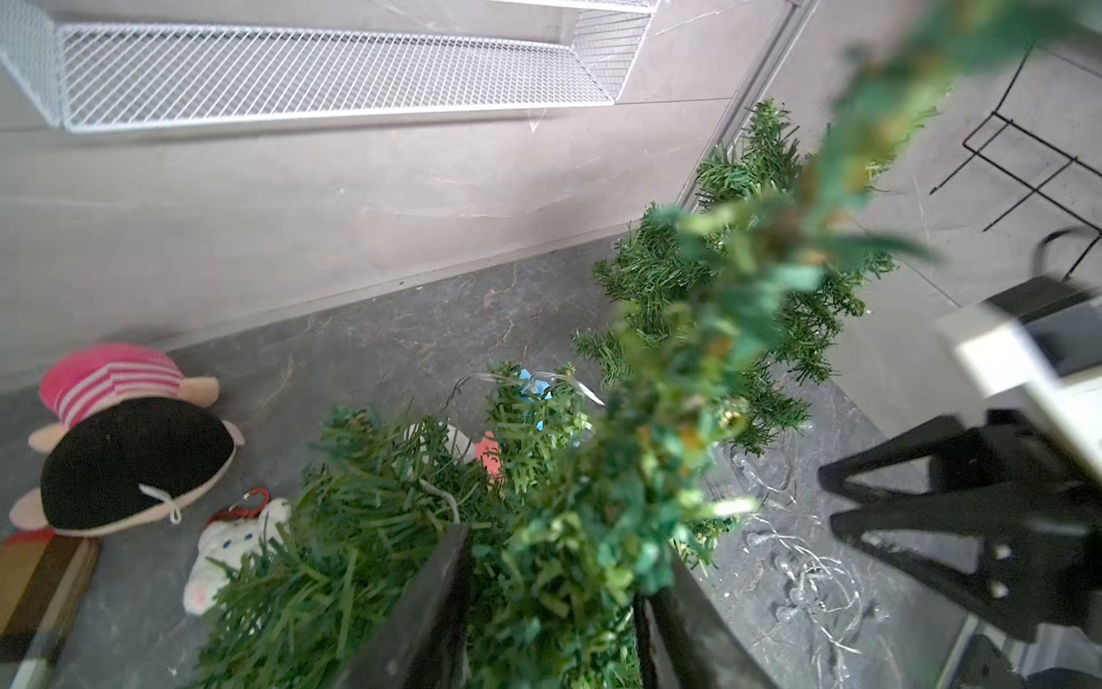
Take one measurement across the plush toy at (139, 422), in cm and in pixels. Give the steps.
True span ≈ 15.7 cm
Edges: (114, 531), (156, 352)
Span in the image = √((156 - 114)² + (531 - 352)²) = 184 px
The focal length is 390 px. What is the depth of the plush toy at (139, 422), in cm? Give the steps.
Distance = focal length × true span / span in the image = 390 × 15.7 / 184 = 33.3 cm
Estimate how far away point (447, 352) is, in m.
0.521
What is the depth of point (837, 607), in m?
0.456
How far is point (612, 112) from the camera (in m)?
0.583
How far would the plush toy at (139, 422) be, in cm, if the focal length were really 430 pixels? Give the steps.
Distance = focal length × true span / span in the image = 430 × 15.7 / 184 = 36.7 cm
